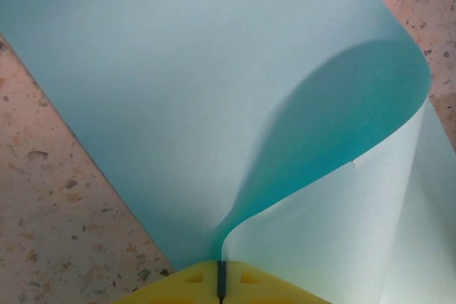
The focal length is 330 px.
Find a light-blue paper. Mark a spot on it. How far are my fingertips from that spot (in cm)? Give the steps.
Where the fingertips would meet: pixel (222, 279), depth: about 9.3 cm
Light-blue paper: pixel (244, 92), depth: about 9.4 cm
Forward = object depth - fingertip depth = 9.4 - 9.3 = 0.1 cm
Right of the fingertips: about 0.6 cm
Down from the fingertips: about -5.3 cm
Distance = sqrt(forward^2 + right^2 + down^2) = sqrt(0.1^2 + 0.6^2 + (-5.3)^2) = 5.3 cm
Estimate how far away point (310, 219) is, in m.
0.10
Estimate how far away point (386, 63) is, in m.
0.10
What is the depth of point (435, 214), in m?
0.11
